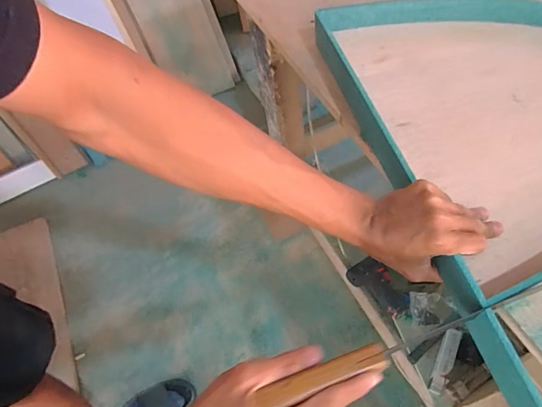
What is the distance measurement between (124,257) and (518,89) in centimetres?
126.8

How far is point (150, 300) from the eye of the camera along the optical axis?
1.30 m

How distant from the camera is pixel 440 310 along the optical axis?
938 mm

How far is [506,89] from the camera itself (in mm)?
501

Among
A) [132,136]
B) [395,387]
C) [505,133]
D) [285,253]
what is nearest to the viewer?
[132,136]

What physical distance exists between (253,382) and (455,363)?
29.14 inches

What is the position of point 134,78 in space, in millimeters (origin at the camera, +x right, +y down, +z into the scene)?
(-84, -78, 273)

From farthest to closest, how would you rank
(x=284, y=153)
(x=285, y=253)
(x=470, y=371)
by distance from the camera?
(x=285, y=253), (x=470, y=371), (x=284, y=153)

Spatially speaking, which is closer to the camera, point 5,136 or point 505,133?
point 505,133

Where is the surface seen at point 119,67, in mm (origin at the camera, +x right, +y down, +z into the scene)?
(-92, -83, 269)

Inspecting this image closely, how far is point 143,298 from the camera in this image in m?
1.31

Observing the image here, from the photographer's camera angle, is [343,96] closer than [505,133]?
No

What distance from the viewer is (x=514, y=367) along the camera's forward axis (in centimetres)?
27.7

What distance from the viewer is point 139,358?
3.910 feet

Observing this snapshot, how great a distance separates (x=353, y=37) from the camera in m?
0.60

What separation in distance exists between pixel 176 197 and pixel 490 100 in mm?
1240

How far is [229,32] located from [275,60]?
1.13 metres

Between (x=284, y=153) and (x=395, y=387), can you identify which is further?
(x=395, y=387)

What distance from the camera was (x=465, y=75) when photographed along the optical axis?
52.0 cm

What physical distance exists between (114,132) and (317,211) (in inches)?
6.79

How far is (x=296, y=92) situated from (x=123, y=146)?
878mm

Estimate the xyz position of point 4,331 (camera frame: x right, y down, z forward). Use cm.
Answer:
(-43.1, 21.8, 67.8)

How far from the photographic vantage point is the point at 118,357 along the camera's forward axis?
120.1 cm
